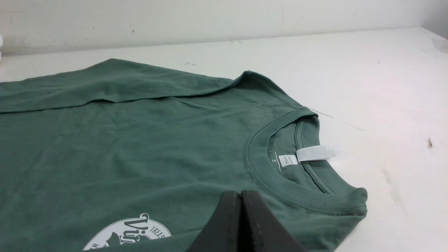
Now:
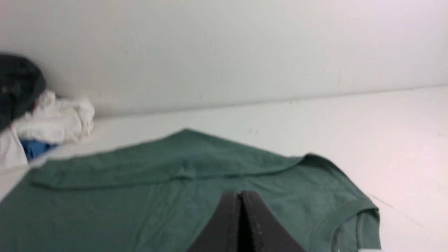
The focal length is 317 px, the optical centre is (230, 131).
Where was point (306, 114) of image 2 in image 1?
[247, 49]
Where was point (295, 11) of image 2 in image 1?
out of view
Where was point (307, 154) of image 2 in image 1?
[244, 73]
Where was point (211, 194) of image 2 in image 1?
[135, 114]
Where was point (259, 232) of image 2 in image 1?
on the gripper
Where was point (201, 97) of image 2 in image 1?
[133, 31]
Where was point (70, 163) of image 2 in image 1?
out of view
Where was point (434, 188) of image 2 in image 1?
[374, 100]
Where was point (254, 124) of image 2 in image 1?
[191, 57]
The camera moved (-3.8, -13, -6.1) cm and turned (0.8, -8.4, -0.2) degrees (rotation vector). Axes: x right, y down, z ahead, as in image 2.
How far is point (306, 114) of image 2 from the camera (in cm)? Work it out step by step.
In image 1: (247, 49)
Lens distortion: small
With the camera's turn undone = (247, 49) rotated by (-0.8, 8.4, 0.2) degrees = (294, 52)
Disparity in y = 52 - 114 = -62 px
Pixels from centre = 52 - 131 = -79 px
Depth = (focal length · move down - pixels from centre · move ahead) / disparity = (317 · (-13) - (-79) · (-6.1)) / (-62) = (-4121 - 481.9) / (-62) = -4602.9 / (-62) = 74.2 cm
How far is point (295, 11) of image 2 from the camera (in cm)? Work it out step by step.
In image 1: out of view, so can't triangulate
Depth ≈ 68.2 cm
